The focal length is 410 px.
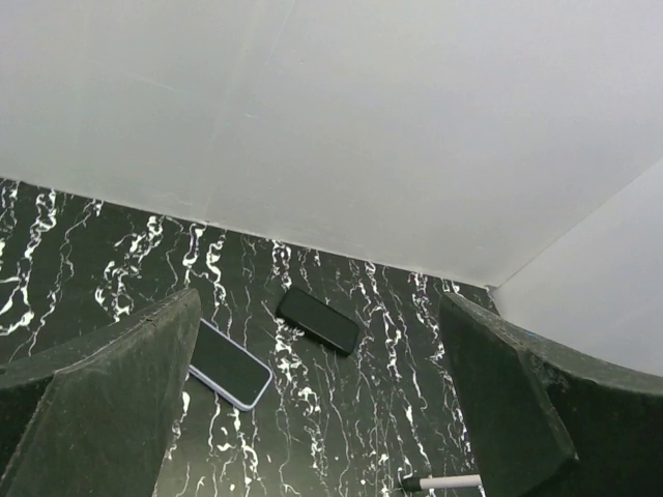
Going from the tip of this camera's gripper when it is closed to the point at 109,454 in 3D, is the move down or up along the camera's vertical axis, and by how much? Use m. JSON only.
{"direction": "down", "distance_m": 0.026}

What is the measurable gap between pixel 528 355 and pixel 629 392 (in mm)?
28

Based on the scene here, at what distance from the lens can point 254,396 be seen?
57.6 centimetres

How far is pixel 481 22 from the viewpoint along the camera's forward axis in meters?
0.578

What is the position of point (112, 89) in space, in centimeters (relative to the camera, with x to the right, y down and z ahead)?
(-29.8, -22.8, 56.5)

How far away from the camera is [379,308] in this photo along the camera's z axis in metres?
0.827

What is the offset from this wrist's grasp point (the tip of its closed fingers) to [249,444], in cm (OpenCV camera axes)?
(-9.7, 23.6, 38.1)

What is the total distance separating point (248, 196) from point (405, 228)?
1.111ft

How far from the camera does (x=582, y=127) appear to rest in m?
0.737

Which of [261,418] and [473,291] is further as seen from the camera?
[473,291]

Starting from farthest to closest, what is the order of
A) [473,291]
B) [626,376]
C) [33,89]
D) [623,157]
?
[473,291], [623,157], [33,89], [626,376]

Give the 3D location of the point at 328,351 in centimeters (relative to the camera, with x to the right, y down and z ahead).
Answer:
(0.8, 17.0, 69.4)

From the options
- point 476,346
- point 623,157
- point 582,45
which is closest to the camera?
point 476,346

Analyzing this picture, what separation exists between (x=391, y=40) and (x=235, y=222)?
16.23 inches

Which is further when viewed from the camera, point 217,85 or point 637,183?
point 637,183

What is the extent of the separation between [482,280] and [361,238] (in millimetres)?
395

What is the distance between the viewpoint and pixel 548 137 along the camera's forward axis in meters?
0.742

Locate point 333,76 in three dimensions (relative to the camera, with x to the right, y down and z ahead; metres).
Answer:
(0.014, -0.261, 0.601)

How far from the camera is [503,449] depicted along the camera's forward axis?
0.098 meters

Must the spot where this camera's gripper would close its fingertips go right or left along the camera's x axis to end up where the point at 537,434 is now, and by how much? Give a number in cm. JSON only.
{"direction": "right", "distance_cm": 4.6}

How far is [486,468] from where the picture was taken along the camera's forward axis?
0.108 metres

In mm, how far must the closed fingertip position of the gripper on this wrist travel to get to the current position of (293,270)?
637

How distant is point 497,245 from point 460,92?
0.433m

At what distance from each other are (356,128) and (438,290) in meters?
0.469

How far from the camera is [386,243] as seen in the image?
35.04 inches

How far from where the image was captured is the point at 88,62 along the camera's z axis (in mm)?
535

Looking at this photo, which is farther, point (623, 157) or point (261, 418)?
point (623, 157)
